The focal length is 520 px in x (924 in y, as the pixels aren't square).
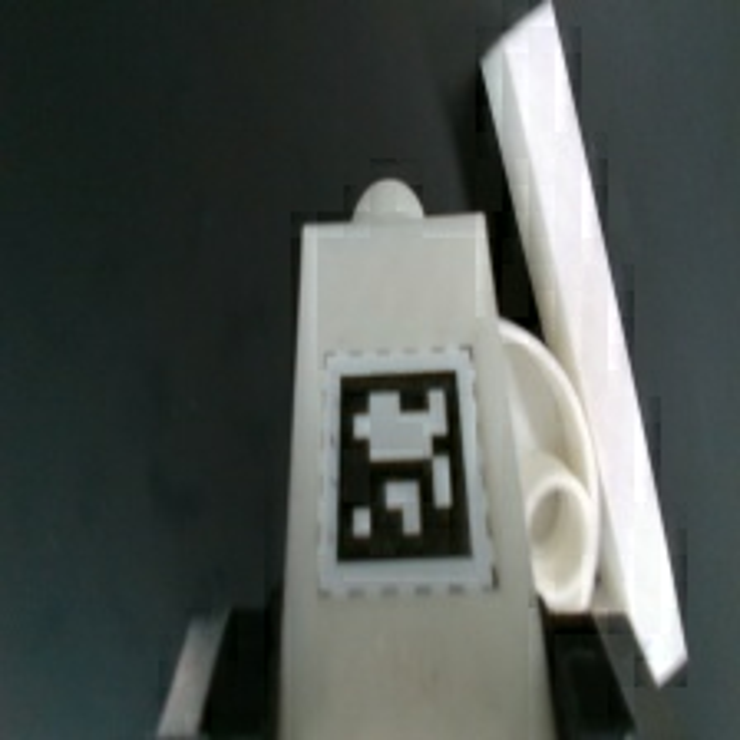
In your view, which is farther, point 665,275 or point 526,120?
point 665,275

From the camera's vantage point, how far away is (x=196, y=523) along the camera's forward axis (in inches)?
9.22

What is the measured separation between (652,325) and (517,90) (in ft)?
0.324

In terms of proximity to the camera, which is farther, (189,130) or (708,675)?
(708,675)

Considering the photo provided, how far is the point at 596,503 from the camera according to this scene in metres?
0.220

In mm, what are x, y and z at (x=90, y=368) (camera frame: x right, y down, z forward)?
(-122, 1, 224)

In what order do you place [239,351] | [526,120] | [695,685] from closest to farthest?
[526,120], [239,351], [695,685]

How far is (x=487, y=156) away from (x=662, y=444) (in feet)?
0.376

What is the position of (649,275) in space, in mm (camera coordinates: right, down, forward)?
(126, -23, 241)

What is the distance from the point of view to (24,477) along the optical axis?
22.6 centimetres

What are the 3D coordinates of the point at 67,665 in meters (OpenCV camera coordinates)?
(-0.138, 0.076, 0.235)

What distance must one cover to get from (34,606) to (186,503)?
0.071 m

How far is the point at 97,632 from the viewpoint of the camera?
0.234 metres

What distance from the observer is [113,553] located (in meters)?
0.232

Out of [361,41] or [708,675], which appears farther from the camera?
[708,675]

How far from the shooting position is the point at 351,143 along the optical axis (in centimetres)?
22.5

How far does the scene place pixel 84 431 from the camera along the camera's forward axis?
226 millimetres

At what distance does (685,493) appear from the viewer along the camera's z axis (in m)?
0.251

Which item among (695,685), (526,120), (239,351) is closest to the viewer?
(526,120)

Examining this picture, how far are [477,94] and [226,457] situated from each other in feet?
0.468

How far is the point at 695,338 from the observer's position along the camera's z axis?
9.65 inches

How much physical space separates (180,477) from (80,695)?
0.239ft

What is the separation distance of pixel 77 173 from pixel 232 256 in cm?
6.5
